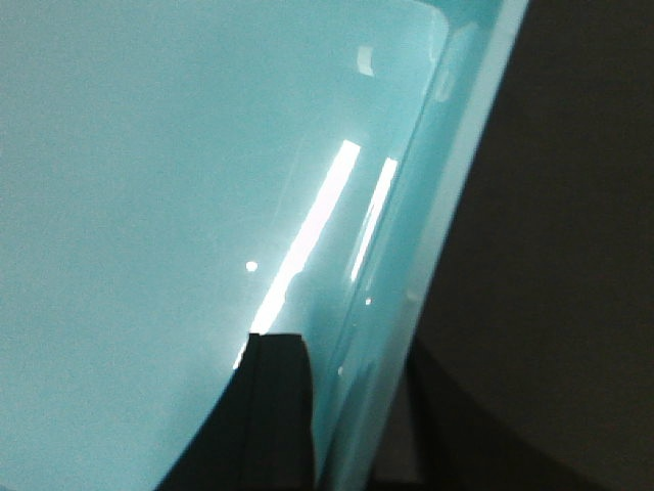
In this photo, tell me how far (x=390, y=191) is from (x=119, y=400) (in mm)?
98

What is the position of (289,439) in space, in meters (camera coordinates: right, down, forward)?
(-0.005, 0.030, 0.073)

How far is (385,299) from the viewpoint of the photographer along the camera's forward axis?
5.42 inches

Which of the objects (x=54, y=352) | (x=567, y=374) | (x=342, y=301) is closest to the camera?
(x=54, y=352)

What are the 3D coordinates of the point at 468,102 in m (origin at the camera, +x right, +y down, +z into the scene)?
(0.042, -0.038, 0.152)

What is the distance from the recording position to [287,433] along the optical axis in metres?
0.075

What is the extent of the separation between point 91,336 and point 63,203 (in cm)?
3.3

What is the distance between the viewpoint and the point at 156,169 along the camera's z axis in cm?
11.6

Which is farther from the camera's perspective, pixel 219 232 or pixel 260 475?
pixel 219 232

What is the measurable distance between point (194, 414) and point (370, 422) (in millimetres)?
80

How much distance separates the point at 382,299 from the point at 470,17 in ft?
0.341

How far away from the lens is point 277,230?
0.434 ft

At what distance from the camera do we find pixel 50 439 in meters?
0.131

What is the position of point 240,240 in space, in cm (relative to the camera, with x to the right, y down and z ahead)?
(-2.2, 0.3, 12.8)

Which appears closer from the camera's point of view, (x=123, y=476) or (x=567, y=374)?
(x=123, y=476)

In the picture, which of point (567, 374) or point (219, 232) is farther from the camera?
point (567, 374)

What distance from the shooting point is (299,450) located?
0.233ft

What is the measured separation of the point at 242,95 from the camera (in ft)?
0.354

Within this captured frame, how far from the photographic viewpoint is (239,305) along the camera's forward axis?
13.6 cm

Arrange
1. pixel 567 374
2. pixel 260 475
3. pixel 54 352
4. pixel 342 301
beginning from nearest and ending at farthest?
1. pixel 260 475
2. pixel 54 352
3. pixel 342 301
4. pixel 567 374

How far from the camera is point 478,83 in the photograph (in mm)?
157

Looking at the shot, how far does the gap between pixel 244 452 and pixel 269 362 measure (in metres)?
0.026
